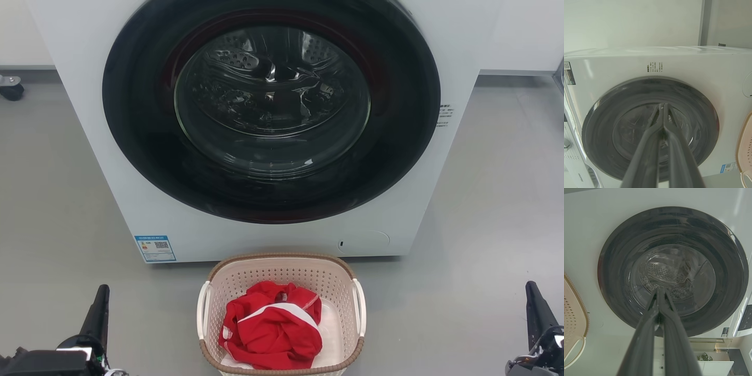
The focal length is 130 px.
Prompt: depth of the spot at pixel (x=736, y=35)
Response: About 27.3 inches

Prompt: Tell me how far it is between the spot at pixel (x=749, y=172) and the spot at pixel (x=701, y=149).
Response: About 8.2 inches

Prompt: Guess how far the spot at pixel (x=657, y=76) is from the lens.
Response: About 16.2 inches

Prompt: What's the camera's distance to the spot at pixel (x=738, y=148)?
Response: About 18.2 inches

Prompt: Give me the range from the camera to the spot at pixel (x=745, y=138).
Response: About 17.4 inches

Prompt: Distance, the spot at pixel (x=608, y=151) to the spot at pixel (x=657, y=76)?
Response: About 13.4 inches

Prompt: I'd like the distance from the camera to the spot at pixel (x=608, y=151).
Response: About 19.2 inches

